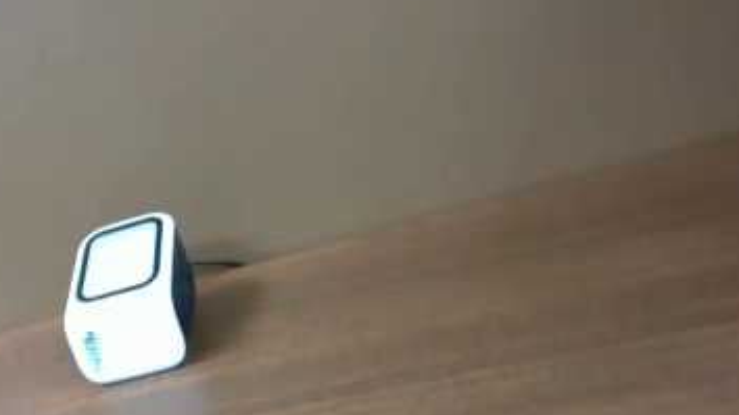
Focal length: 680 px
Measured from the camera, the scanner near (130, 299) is 478 millimetres away.
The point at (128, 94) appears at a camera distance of 568 millimetres.
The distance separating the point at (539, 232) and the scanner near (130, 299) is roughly 317 millimetres.
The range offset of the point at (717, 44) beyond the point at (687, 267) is 143 millimetres.
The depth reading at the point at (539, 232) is 551 millimetres.
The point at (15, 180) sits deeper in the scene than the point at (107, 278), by 81 millimetres.
